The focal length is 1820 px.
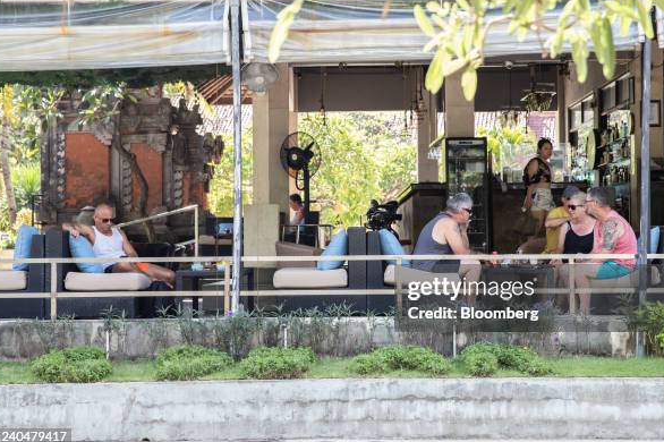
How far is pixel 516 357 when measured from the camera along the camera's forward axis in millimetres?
12715

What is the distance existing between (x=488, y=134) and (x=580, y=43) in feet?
132

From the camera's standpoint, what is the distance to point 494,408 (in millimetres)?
11941

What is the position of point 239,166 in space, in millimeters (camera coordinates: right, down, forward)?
(-714, -425, 14068)

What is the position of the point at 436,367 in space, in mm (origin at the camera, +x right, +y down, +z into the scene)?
(723, 1012, 12556)

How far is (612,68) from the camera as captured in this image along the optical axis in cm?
554

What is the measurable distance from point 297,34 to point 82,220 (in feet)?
14.5

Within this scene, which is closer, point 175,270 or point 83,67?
point 83,67

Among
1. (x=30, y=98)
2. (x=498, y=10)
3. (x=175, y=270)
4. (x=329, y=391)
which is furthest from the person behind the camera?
(x=30, y=98)

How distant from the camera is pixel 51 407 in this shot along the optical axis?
12027 mm

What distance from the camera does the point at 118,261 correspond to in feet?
48.3

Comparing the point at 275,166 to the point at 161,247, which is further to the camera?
the point at 275,166

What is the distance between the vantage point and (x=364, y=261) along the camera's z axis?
1462cm

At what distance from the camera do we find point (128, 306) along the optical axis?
14609 millimetres

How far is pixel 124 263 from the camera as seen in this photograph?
15.4 meters

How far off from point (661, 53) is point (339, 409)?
14414 millimetres

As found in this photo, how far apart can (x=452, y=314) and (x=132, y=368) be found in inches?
98.3

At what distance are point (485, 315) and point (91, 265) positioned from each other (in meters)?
3.41

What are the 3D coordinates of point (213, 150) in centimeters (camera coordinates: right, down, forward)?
(-173, -103, 2659)

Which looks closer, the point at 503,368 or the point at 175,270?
the point at 503,368

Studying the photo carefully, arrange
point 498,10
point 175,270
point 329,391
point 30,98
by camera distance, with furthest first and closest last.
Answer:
point 30,98 > point 175,270 > point 498,10 > point 329,391

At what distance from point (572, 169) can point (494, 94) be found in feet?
11.8

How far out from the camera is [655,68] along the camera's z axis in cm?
2595
